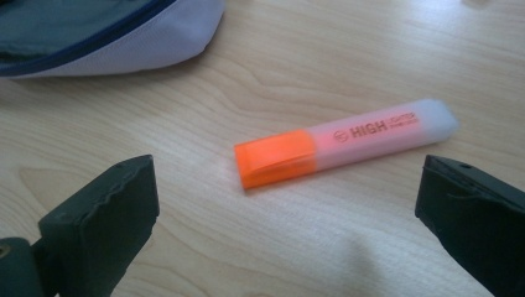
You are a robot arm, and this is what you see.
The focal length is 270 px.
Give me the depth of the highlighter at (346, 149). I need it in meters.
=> 0.140 meters.
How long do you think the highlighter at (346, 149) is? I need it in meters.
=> 0.119 meters.
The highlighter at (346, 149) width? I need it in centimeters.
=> 2.3 centimeters.
